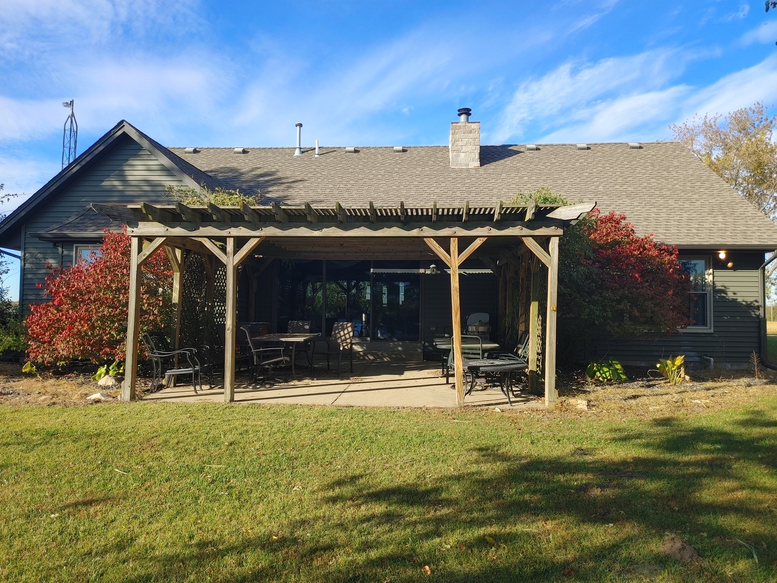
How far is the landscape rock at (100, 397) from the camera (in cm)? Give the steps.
Edges: (86, 398), (110, 397)
Real size: about 35.1 cm
Apparent size = sqrt((110 - 86)^2 + (398 - 397)^2) = 24 px
Focal length: about 580 px
Depth = focal length * real size / apparent size = 580 * 35.1 / 24 = 848.2 cm
